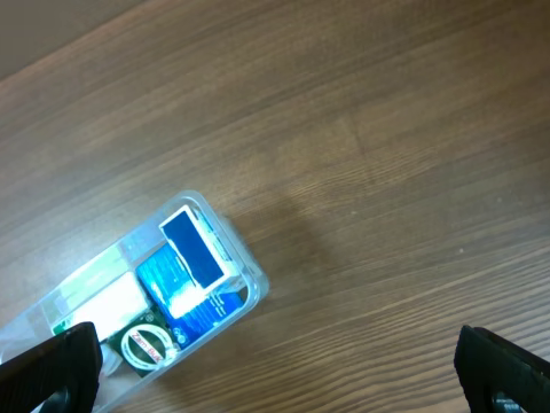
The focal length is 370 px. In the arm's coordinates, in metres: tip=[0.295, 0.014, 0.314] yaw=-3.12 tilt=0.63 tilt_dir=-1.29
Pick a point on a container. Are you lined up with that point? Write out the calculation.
Container: pixel (174, 281)
Spot straight below the gripper: (343, 287)
Offset right in the picture ≈ -0.182 m
Offset up in the picture ≈ 0.005 m
Picture right, in the arm's axes = (cos(yaw), sin(yaw)) = (cos(-3.12), sin(-3.12)) = (-1.000, -0.022)
Picture up, in the arm's axes = (-sin(yaw), cos(yaw)) = (0.022, -1.000)
Move = offset right · picture right + offset up · picture up = -0.182 · (-1.000, -0.022) + 0.005 · (0.022, -1.000) = (0.182, -0.001) m
Goal = tip + move = (0.295, 0.014) + (0.182, -0.001) = (0.477, 0.013) m
Distance to move = √(0.182² + (-0.001)²) = 0.182 m
Lined up (within 0.02 m)? 0.182 ≥ 0.02, so no
